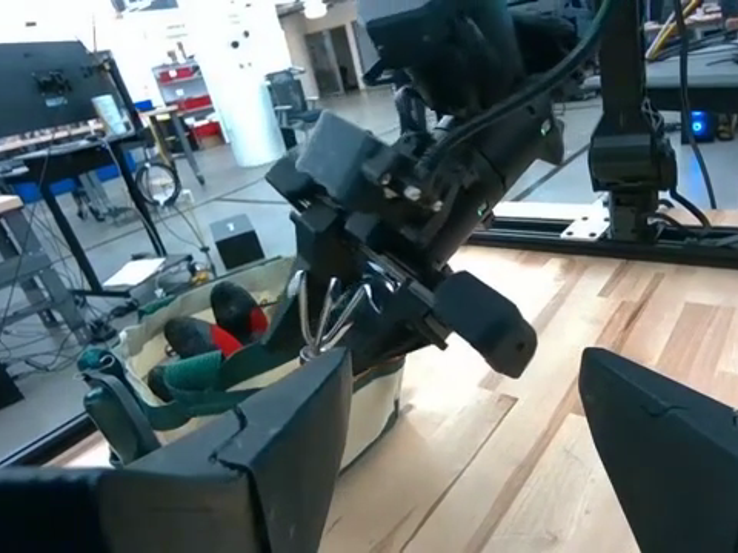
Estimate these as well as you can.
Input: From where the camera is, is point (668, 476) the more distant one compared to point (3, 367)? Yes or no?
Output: no
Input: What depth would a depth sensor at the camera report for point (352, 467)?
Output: Point (352, 467) sits about 39.3 centimetres away.
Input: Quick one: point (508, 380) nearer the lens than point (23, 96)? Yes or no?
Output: yes
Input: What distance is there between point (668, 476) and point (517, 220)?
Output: Close to 69.0 centimetres.
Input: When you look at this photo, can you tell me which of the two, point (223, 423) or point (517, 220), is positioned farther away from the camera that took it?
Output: My answer is point (517, 220).
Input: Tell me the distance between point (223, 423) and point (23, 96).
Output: Around 346.2 centimetres, point to point.
